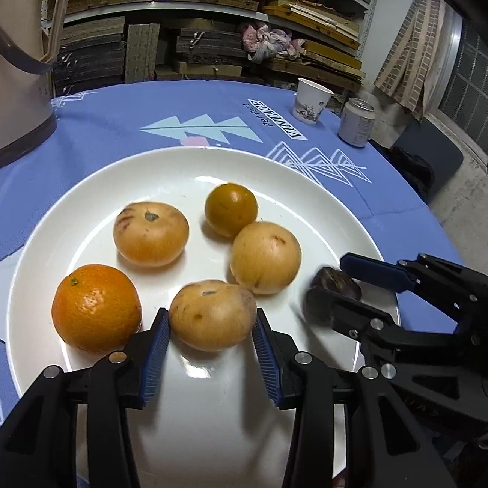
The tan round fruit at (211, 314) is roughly 4.0cm across.
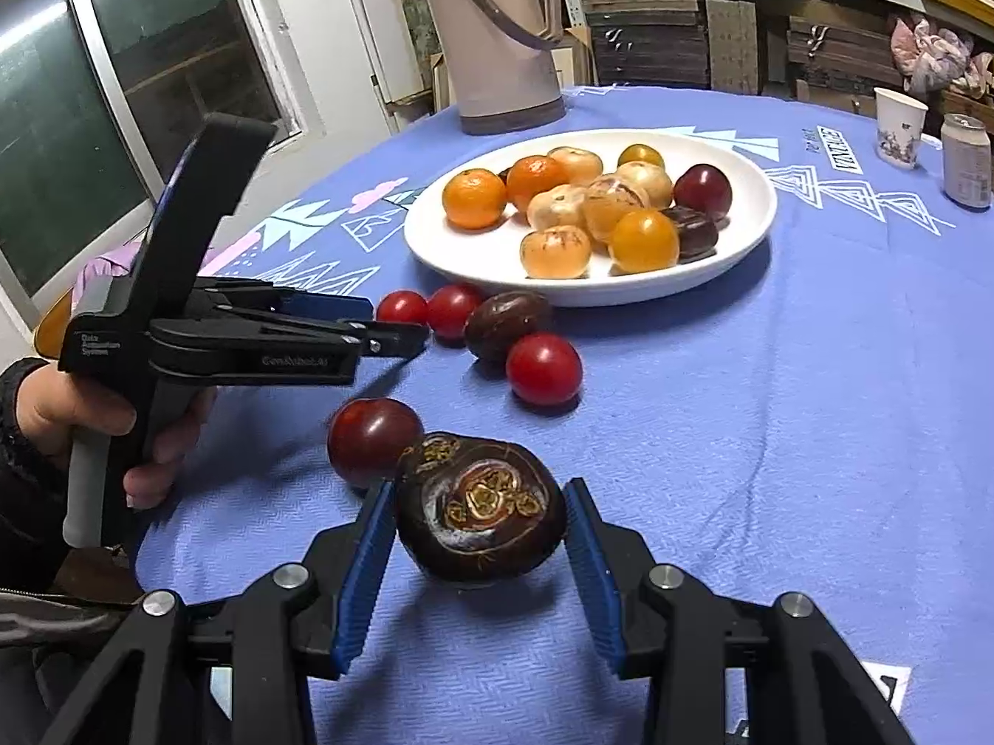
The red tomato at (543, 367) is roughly 3.2cm across.
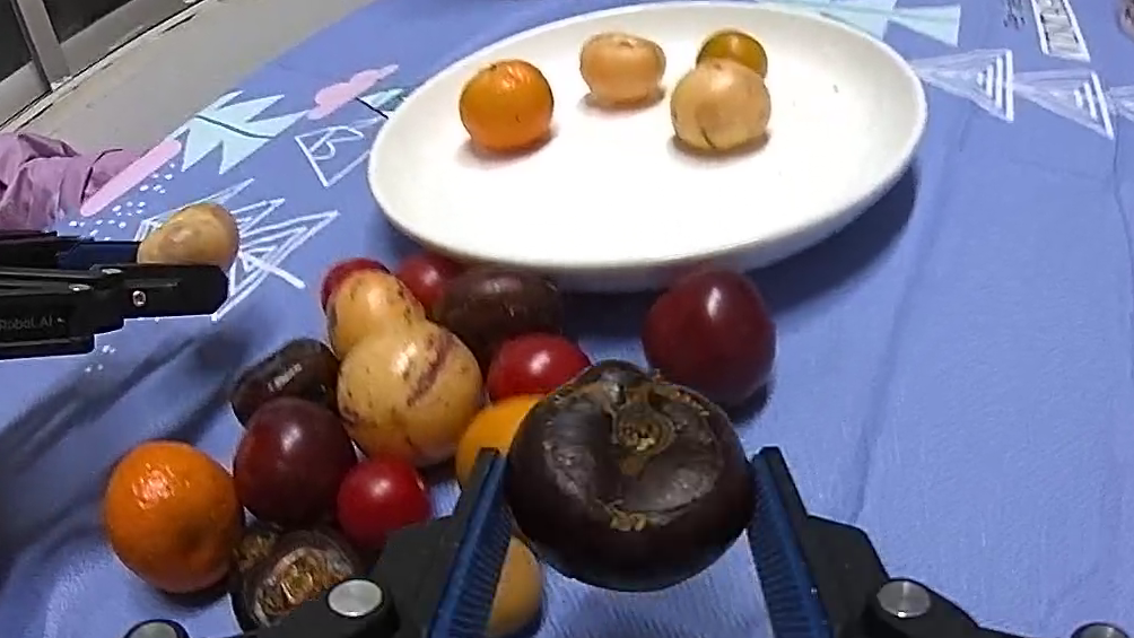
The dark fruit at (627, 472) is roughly 3.9cm across.
